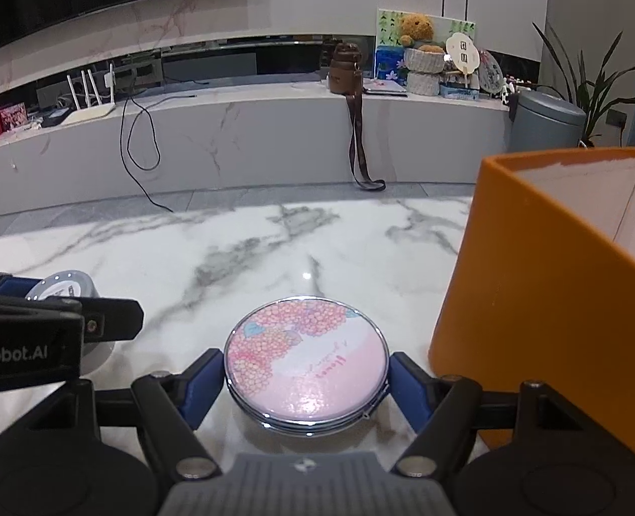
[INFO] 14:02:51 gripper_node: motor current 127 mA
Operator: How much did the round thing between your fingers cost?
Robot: I can't tell its price from a photo.
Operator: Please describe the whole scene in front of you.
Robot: In front of me is a white marble-patterned surface, with a round pink case between my blue-padded fingers and an open orange box on the right. Behind it, a long white marbled ledge holds a white device with antennas, a brown item with a hanging strap, and a group of decorations including a teddy bear. A bluish-grey bin and a leafy plant stand at the far right.
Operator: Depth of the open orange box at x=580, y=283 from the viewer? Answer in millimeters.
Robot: 95 mm
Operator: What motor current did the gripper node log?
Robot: 127 mA
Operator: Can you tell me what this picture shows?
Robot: My gripper is around a round pink case with a shiny metal rim, above a white marbled surface with an orange box to the right.
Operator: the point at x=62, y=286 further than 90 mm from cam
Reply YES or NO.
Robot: YES
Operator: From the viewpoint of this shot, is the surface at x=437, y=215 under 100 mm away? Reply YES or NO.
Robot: NO
